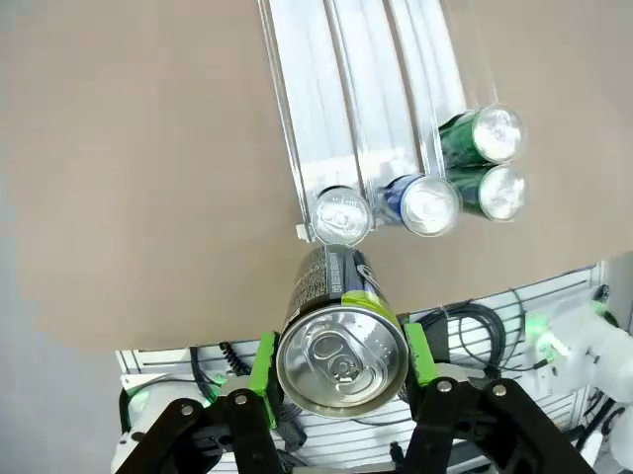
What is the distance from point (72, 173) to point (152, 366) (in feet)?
1.337

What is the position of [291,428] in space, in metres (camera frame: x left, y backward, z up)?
(0.047, -0.619, -0.357)

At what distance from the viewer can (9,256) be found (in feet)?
1.458

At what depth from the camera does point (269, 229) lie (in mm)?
436

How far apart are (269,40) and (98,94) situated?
24.6cm

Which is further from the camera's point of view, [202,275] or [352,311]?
[202,275]

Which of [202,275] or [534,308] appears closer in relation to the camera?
[202,275]

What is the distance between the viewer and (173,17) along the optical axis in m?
0.378

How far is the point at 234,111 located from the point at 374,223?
217mm

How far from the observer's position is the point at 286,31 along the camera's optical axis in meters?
0.380

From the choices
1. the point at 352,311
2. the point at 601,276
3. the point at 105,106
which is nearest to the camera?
the point at 352,311

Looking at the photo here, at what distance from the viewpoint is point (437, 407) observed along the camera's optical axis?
9.0cm

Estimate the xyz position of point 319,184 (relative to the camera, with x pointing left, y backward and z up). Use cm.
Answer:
(-0.4, -41.7, 6.7)

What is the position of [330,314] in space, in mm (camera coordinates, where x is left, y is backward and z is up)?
(-5, -124, -26)

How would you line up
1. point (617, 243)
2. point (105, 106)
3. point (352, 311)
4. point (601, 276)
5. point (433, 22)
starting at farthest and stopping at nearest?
point (601, 276) → point (617, 243) → point (105, 106) → point (433, 22) → point (352, 311)

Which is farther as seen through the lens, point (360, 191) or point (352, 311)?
point (360, 191)

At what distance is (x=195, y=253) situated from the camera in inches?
17.43

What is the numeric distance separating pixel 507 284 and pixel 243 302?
0.364 meters

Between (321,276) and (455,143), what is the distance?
0.239 metres

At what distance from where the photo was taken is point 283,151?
0.416m

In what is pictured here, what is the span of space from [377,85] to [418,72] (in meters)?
0.056

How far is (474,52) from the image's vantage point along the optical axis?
1.272 feet

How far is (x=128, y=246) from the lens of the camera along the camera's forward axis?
0.441 metres
